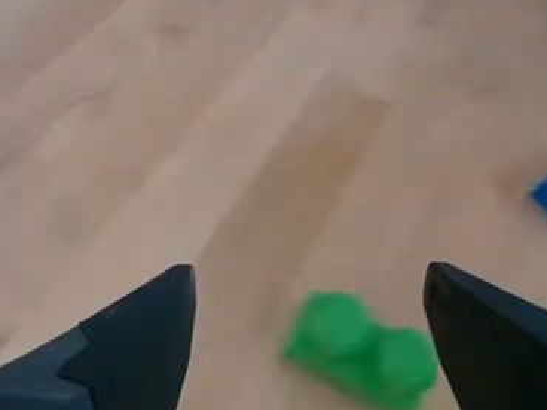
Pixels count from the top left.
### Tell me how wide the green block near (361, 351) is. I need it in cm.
3.4 centimetres

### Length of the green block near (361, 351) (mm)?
61 millimetres

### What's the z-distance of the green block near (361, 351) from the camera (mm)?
205 millimetres

